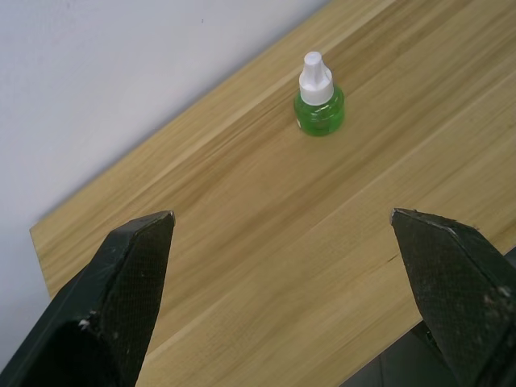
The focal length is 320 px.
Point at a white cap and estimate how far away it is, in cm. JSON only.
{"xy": [316, 80], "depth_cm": 23.4}
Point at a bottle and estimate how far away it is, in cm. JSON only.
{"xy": [319, 98], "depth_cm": 24.4}
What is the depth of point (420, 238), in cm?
8.6
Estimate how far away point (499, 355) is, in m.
0.059
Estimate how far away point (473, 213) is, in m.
0.230
